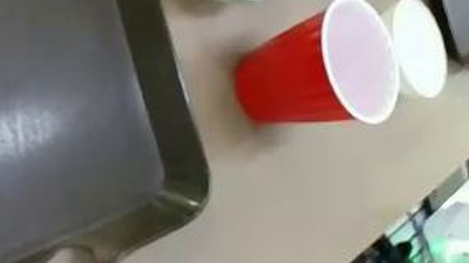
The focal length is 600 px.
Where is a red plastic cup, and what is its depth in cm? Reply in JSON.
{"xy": [331, 69], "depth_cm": 45.7}
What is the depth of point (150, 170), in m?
0.41
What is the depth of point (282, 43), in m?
0.46
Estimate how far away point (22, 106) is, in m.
0.34
